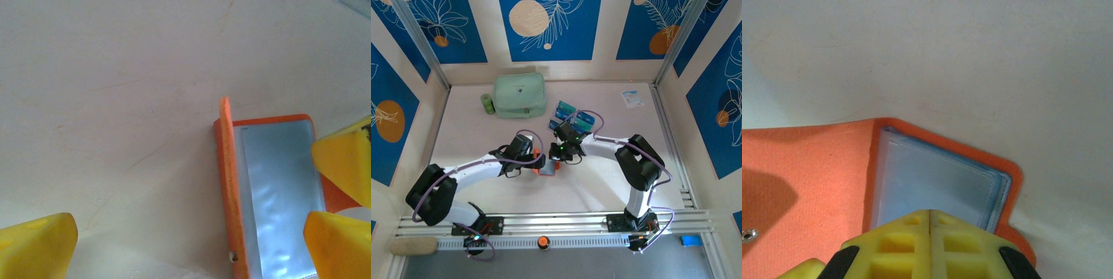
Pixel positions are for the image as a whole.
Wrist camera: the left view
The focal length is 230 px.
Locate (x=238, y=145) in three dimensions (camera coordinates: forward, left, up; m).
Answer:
(0.133, -0.031, -0.003)

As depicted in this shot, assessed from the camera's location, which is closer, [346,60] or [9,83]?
[9,83]

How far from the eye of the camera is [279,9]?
6.39 inches

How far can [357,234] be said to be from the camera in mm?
69

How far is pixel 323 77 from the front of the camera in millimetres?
165

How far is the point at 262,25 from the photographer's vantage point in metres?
0.158

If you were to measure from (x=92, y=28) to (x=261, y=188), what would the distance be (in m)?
0.136

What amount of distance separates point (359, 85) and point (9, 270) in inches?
8.84

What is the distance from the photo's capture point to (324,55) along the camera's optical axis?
0.549ft

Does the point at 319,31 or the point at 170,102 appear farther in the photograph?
the point at 319,31

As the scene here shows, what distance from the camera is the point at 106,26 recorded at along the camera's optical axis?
0.135 metres

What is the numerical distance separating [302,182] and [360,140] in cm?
5.6

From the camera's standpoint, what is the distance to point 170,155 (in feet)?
0.447

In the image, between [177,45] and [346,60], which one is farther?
[346,60]

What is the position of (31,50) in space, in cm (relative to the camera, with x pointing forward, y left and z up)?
(12.5, 8.5, 4.9)

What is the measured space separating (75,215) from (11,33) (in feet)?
0.343

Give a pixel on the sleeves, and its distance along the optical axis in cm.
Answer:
(281, 197), 13.5 cm

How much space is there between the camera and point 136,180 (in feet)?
0.429
